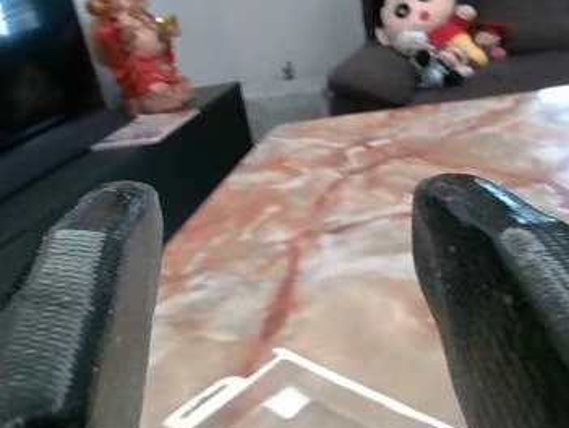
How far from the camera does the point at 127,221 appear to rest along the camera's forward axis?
75 millimetres

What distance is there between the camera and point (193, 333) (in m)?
0.466

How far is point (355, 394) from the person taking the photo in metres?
0.375

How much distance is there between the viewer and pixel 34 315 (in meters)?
0.060

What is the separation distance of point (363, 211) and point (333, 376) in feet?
0.786

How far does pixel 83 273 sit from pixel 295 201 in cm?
59.0

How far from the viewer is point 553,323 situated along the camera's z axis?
0.065m

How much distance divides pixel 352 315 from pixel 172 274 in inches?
6.90

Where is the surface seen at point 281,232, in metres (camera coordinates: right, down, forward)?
(-0.004, 0.016, 0.592)

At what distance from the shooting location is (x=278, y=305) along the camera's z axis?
1.578 ft

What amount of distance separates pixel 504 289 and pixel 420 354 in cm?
34.4

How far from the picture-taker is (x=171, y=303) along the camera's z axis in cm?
51.0

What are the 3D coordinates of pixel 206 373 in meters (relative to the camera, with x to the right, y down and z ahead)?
(-0.050, 0.100, 0.421)

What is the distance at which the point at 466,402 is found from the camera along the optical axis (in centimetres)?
8.9

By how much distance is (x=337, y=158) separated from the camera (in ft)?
2.463

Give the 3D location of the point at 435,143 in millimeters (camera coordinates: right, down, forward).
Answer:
(165, -79, 735)
